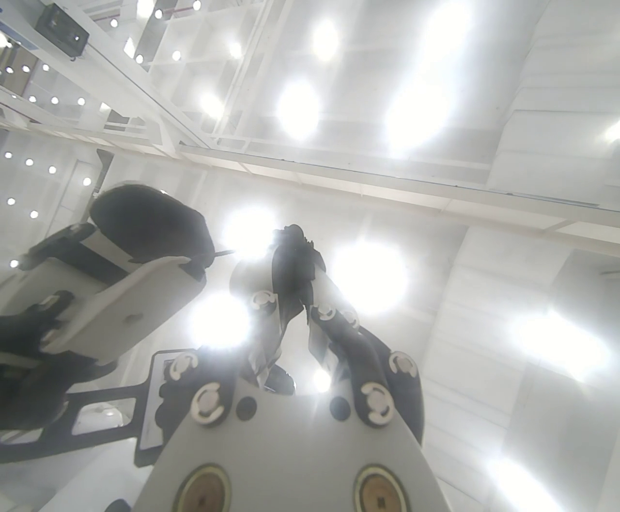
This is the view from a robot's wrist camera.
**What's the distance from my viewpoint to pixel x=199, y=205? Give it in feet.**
26.3ft.

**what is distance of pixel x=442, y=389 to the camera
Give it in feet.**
16.7ft.

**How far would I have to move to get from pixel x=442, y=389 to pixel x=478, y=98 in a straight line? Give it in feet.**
25.3ft.

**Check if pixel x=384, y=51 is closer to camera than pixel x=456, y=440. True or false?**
False.

